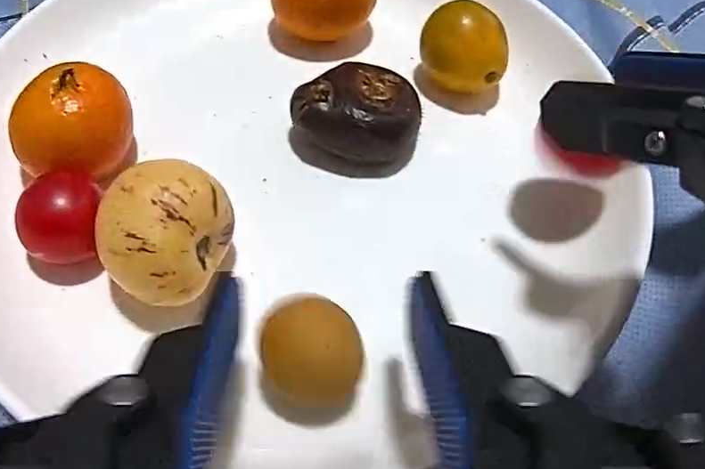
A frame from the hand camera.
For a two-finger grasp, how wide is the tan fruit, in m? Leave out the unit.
0.021
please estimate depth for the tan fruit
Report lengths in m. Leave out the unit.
0.102
